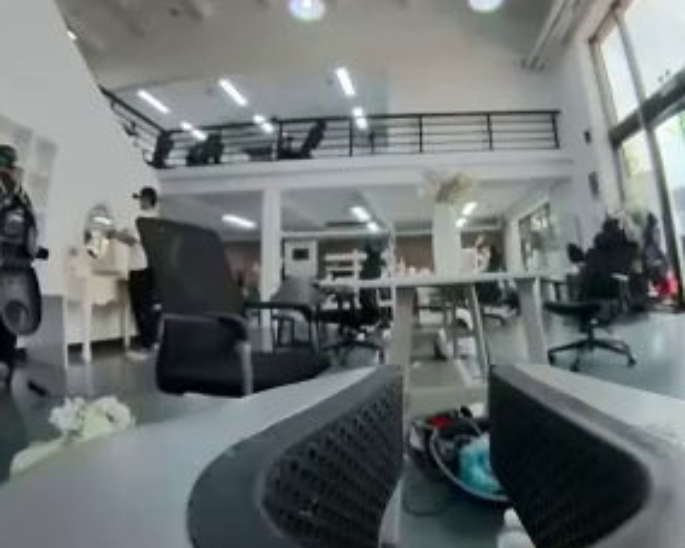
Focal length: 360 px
point 387,158 distance from lens: 5.45 m
point 387,158 to point 498,235 dist: 2.81 m
distance between point 416,165 and point 314,8: 2.79 m
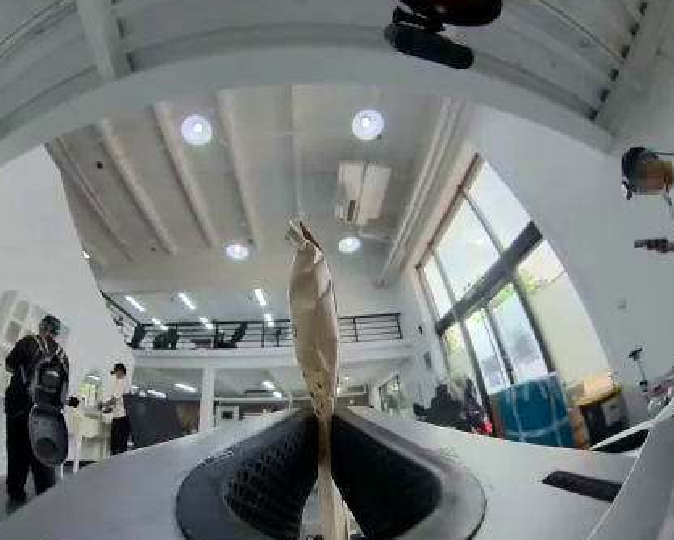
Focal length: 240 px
the flat brown paper toothbrush packet at 312,347 distance from lens: 0.09 m
point 99,299 to the flat brown paper toothbrush packet at 312,347 dist: 4.62 m
distance between point 473,379 and point 405,376: 2.30 m
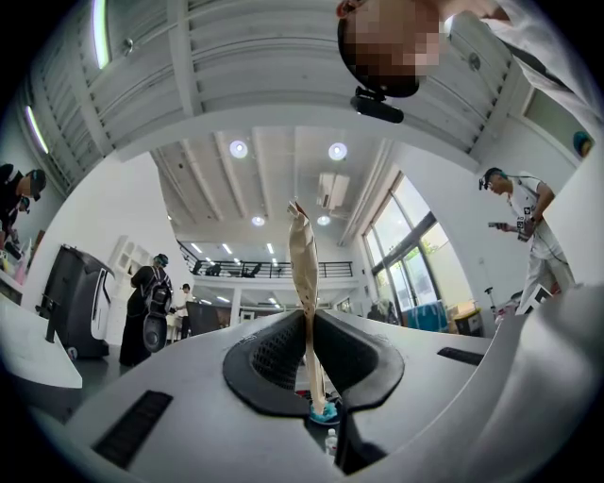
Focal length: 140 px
the packet at 302,259 distance from lens: 0.09 m
the packet at 302,259 to point 257,297 dist: 6.80 m
distance between point 420,162 and point 294,181: 3.93 m
